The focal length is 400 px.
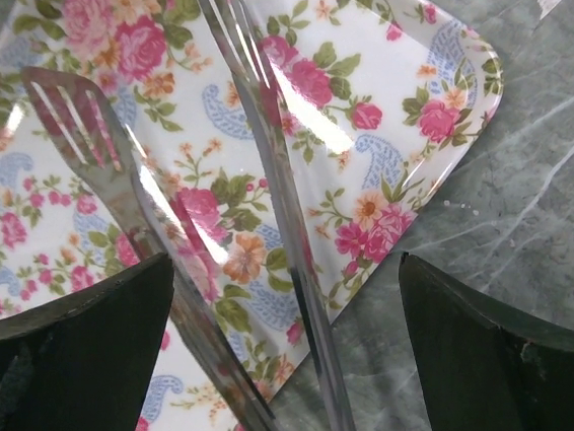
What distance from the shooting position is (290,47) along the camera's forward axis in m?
0.181

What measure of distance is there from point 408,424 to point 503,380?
14.0cm

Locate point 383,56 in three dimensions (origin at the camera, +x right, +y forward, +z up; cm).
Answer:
(4.2, 17.2, 7.0)

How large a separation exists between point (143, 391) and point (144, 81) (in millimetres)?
146

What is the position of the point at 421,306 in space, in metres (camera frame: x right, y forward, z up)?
(0.042, 0.122, -0.028)

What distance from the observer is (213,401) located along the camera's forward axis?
209 millimetres

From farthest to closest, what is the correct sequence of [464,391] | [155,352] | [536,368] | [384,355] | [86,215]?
[86,215] > [384,355] > [155,352] > [464,391] > [536,368]

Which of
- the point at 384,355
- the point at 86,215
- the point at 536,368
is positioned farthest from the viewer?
the point at 86,215

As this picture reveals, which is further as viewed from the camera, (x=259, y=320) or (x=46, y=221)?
(x=46, y=221)

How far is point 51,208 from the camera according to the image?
0.221 metres

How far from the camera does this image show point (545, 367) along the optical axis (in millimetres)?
59

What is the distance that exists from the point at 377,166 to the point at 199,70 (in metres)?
0.097

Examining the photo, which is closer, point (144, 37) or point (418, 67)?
point (418, 67)

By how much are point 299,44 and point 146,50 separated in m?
0.078

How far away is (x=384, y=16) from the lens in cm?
16.9

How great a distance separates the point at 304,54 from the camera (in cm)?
18.0

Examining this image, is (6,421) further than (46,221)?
No

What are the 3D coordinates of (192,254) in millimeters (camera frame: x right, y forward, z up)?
(-48, 203, -19)

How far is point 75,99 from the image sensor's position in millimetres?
208

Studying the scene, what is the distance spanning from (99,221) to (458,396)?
190mm

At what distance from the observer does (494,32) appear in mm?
163

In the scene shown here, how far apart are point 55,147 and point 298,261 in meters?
0.147

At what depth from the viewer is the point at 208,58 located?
0.191m
